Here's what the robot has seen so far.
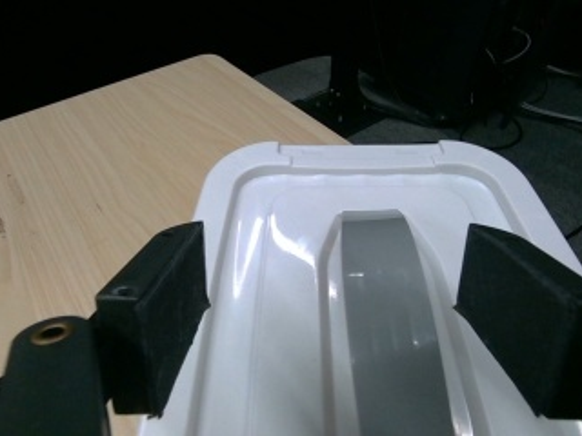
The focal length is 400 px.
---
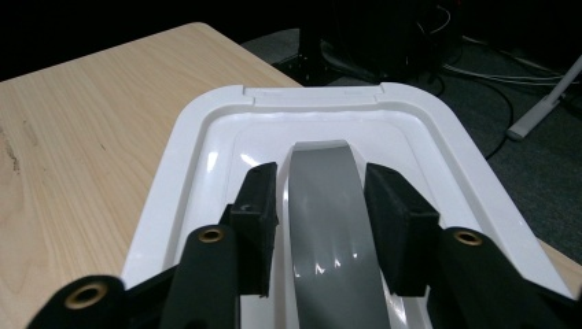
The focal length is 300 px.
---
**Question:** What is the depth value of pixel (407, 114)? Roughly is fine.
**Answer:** 19 cm

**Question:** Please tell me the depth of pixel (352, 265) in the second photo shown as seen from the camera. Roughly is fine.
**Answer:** 8 cm

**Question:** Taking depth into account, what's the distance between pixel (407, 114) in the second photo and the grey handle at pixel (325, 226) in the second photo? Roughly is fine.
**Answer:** 14 cm

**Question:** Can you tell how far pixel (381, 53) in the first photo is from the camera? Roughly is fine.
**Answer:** 152 cm

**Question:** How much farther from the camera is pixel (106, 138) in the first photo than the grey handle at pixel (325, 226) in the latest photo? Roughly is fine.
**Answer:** 37 cm

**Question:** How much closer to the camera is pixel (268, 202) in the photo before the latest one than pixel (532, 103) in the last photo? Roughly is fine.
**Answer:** 130 cm

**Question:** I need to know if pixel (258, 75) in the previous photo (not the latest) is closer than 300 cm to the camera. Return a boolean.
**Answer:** true

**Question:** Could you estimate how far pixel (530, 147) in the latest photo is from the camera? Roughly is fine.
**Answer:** 131 cm

